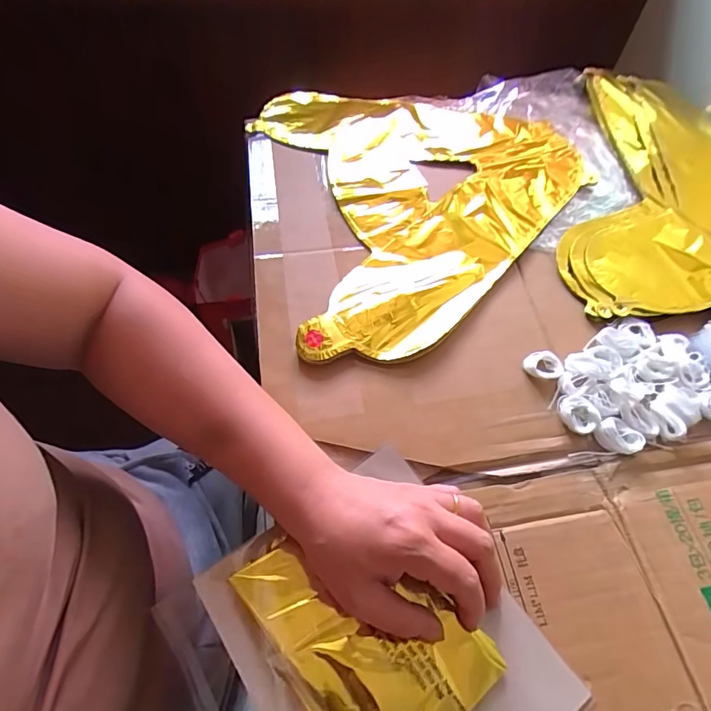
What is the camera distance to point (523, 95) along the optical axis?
0.621 metres

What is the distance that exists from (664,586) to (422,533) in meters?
0.181

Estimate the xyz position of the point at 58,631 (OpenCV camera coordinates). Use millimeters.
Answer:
(-172, 160, 268)

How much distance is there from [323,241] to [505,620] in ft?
1.164

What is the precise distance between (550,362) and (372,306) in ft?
0.531

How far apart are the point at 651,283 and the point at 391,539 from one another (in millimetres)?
373

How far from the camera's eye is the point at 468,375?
39.0cm

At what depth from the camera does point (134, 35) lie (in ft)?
2.419

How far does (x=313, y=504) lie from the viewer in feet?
0.928

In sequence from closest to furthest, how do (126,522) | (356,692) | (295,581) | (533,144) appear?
(356,692)
(295,581)
(126,522)
(533,144)

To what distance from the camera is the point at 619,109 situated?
0.616m

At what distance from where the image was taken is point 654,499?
341 millimetres

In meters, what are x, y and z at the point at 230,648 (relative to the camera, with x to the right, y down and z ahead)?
(-0.077, 0.181, 0.286)

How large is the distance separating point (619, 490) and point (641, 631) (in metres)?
0.091

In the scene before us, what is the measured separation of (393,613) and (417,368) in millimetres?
187

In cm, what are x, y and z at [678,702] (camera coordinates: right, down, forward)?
(19.2, 20.7, 27.6)

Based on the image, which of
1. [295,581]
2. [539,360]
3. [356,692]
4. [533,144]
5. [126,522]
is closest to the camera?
[356,692]

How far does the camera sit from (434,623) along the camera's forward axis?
27.7 centimetres

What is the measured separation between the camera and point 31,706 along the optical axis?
0.247 metres

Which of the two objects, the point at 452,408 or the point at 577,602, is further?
the point at 452,408

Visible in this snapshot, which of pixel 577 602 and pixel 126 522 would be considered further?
pixel 126 522

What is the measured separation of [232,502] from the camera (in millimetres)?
498

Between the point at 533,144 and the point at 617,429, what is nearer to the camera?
the point at 617,429
